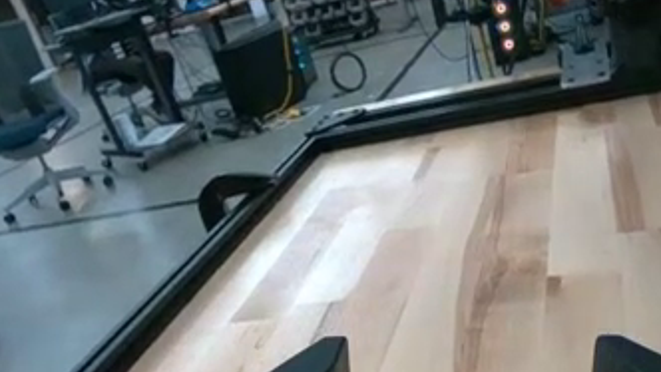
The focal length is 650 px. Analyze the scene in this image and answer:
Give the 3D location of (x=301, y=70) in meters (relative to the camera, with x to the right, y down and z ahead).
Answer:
(-0.180, -0.791, 4.638)

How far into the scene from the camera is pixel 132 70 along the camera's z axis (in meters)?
4.162

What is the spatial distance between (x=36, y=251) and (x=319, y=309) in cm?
358.3

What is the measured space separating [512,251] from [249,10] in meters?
4.734

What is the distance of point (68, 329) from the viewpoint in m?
2.624

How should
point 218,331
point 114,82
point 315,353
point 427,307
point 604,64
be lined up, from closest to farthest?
point 315,353
point 427,307
point 218,331
point 604,64
point 114,82

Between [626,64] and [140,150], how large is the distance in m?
4.102

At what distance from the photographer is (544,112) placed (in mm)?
657

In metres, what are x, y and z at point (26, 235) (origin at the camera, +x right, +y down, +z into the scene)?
(-1.727, 0.299, 3.946)

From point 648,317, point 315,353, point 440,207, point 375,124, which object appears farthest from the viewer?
point 375,124

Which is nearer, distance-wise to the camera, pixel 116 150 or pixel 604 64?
pixel 604 64

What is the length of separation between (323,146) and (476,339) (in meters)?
0.441

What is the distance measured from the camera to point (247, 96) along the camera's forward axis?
4424mm

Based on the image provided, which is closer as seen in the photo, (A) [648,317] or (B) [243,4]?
(A) [648,317]

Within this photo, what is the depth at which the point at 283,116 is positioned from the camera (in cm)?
449.1

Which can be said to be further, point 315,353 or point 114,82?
point 114,82

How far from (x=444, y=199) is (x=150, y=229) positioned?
3040 mm

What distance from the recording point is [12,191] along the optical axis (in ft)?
16.432

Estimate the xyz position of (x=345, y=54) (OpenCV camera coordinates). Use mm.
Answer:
(124, -910, 4646)

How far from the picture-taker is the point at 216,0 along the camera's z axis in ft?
15.270

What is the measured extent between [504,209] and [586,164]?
8.8 centimetres

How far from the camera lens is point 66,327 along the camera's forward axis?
265.1cm

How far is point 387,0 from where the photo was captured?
507.5 centimetres
